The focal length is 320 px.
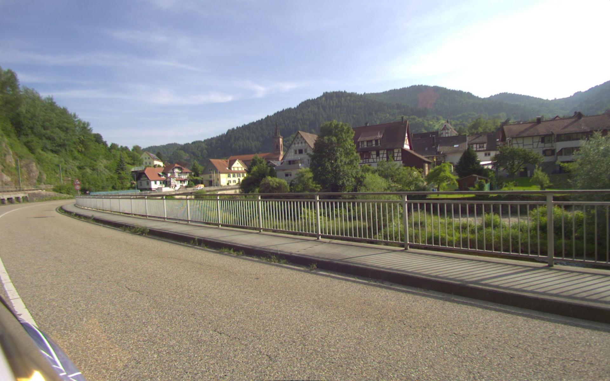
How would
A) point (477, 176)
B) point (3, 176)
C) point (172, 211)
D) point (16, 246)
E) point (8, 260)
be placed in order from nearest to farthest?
point (8, 260), point (16, 246), point (172, 211), point (477, 176), point (3, 176)

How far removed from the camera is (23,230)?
589 inches

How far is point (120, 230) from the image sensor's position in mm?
14297

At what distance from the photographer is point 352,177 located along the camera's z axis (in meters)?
48.6

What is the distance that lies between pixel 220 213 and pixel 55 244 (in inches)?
210

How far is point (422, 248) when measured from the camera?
1135 inches

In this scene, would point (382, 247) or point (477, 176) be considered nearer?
point (382, 247)

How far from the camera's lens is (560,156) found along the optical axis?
58.7 metres

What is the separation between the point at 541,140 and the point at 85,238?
72.6 metres

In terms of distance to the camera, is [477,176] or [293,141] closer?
[477,176]

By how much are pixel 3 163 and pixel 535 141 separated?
112m

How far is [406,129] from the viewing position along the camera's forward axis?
6880cm

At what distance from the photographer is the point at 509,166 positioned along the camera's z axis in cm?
6463

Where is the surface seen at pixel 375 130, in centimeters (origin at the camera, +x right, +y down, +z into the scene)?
(1664, -1285, 7039)

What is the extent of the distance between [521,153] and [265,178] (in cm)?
4397

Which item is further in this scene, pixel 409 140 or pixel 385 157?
pixel 409 140

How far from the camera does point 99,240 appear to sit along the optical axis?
11256 millimetres

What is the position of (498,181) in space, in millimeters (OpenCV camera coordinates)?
(32773, -1277, 52255)

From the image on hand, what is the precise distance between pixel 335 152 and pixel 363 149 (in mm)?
22921

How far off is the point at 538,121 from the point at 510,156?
16855 millimetres

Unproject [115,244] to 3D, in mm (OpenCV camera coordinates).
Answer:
(-5871, 1714, 10047)

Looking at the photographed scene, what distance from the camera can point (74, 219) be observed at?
2241 cm

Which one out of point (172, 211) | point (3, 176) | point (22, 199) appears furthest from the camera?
point (3, 176)
